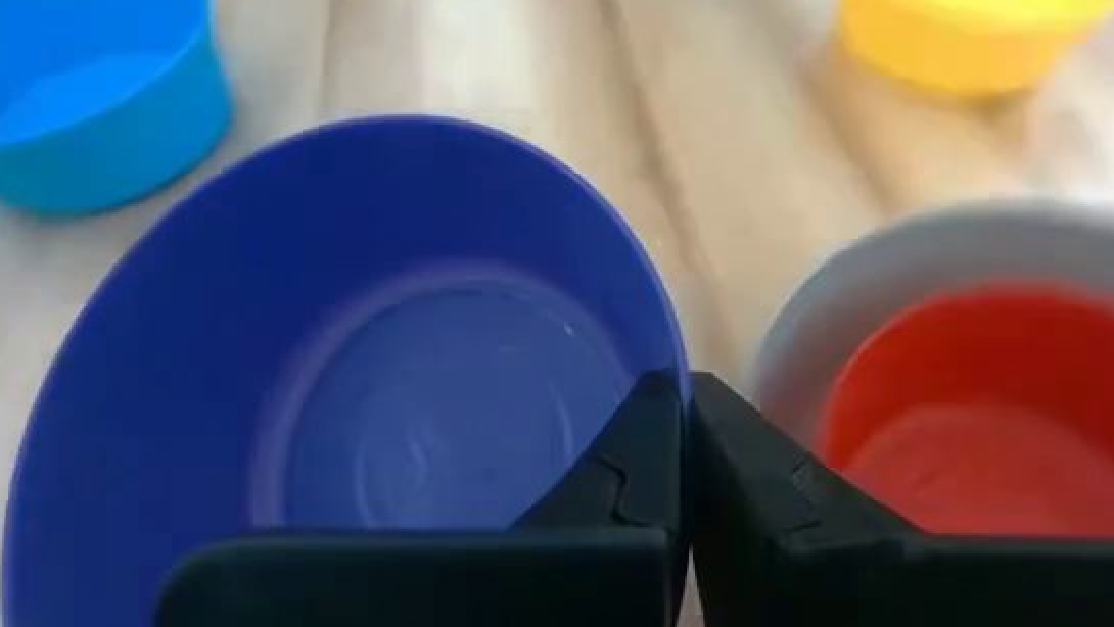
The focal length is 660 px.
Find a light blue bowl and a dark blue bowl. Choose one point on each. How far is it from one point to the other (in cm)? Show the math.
Light blue bowl: at (101, 82), depth ≈ 29.1 cm
Dark blue bowl: at (364, 342), depth ≈ 15.4 cm
Offset in the image plane ≈ 20.1 cm
Depth offset = 29.1 - 15.4 = 13.7 cm
Distance = sqrt(offset in the image plane^2 + depth offset^2) = sqrt(20.1^2 + 13.7^2) = 24.3 cm
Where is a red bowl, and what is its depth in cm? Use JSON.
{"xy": [1035, 415], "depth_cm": 19.8}
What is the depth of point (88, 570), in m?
0.115
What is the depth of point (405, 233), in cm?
14.8
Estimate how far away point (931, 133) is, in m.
0.284
